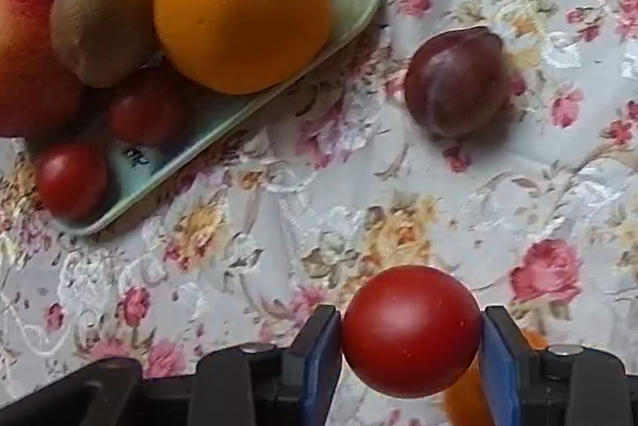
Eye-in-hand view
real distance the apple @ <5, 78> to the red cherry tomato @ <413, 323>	20.5cm
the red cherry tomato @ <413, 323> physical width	2.8cm
